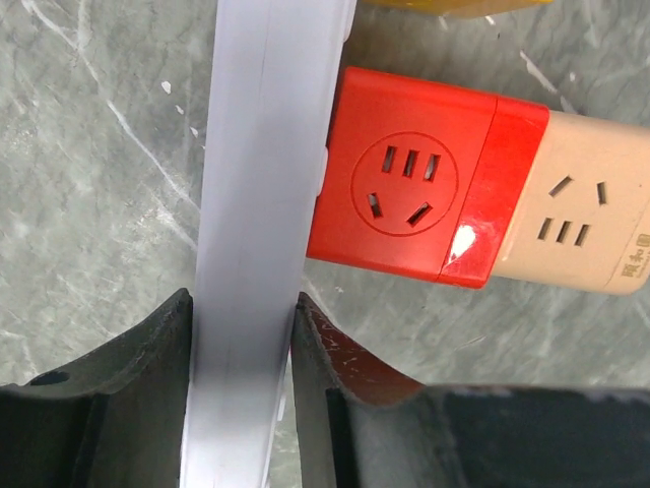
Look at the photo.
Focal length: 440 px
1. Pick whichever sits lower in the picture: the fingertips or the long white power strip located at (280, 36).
the fingertips
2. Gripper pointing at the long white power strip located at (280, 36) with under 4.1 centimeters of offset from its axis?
no
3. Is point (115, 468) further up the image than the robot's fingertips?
no
